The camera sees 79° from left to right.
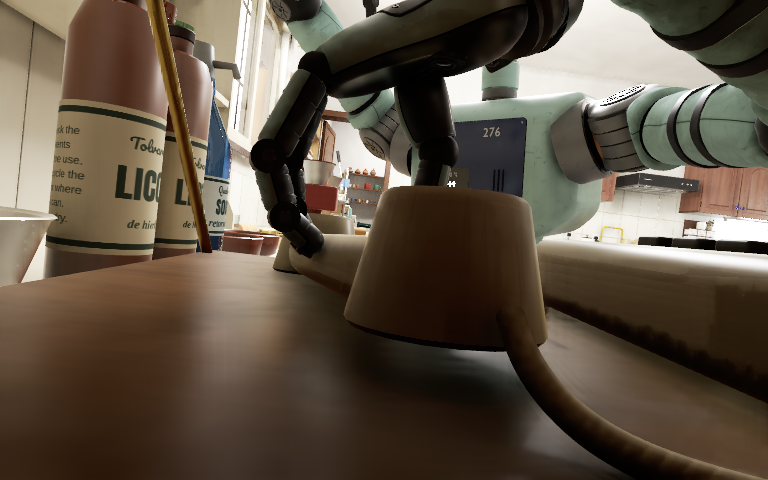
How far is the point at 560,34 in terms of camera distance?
0.221 meters

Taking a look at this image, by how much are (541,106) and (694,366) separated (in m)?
0.639

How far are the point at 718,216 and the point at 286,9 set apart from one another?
5.478m

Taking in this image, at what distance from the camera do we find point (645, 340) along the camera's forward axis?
167 mm

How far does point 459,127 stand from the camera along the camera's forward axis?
0.808m

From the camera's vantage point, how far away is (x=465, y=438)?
3.23 inches

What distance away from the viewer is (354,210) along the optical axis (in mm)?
6846

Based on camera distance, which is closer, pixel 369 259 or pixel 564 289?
pixel 369 259

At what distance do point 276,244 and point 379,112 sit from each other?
340mm

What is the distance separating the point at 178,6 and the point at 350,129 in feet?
18.550

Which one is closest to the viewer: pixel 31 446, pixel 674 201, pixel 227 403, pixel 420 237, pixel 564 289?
pixel 31 446

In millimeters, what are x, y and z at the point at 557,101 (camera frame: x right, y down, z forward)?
(261, -208, 708)

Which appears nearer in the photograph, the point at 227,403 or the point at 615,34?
the point at 227,403

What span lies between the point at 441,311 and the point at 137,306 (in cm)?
10.5

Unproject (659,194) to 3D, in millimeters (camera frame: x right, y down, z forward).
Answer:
(2926, -483, 4996)

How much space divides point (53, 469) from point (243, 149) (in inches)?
85.69

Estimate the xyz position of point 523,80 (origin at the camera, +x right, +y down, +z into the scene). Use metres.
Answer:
(1.450, -1.657, 4.887)

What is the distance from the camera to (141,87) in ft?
1.160

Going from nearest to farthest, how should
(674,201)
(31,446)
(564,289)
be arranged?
1. (31,446)
2. (564,289)
3. (674,201)

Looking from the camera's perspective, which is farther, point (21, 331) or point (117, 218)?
point (117, 218)

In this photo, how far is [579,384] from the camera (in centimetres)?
12.3

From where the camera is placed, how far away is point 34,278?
0.481 metres

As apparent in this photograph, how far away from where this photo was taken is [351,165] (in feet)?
22.381
